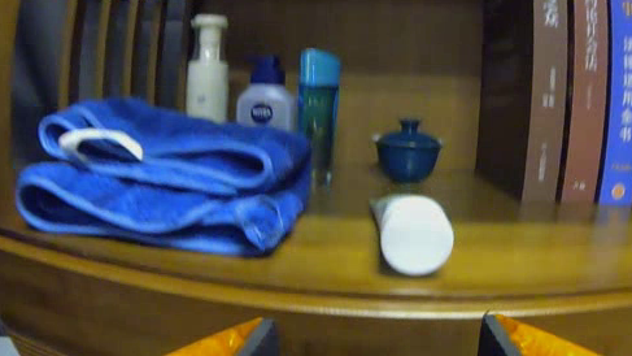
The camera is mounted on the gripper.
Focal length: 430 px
Q1. Scanning the photo from its right edge to its left, does the centre come after or before the white cylinder located at (417, 233)?
A1. After

Q2. To keep the part of the blue towel located at (216, 159) in view, which half of the photo should you cover, the right or left?
A2. Right

